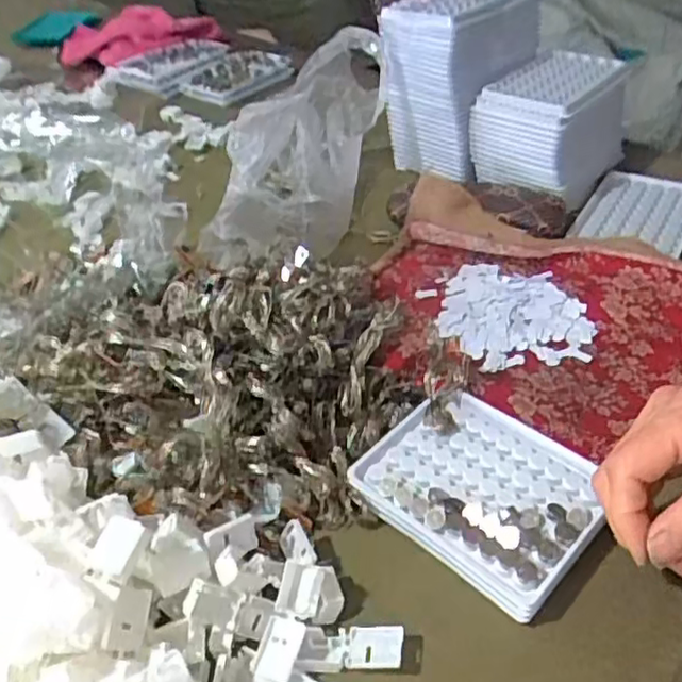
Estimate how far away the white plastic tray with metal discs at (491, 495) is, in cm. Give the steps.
Opposite edges: (397, 425), (576, 561)
True size: about 12.8 cm
Size in the image = sqrt((576 - 397)^2 + (561 - 425)^2) = 225 px
Focal length: about 700 px
Depth = focal length * true size / size in the image = 700 * 12.8 / 225 = 39.8 cm
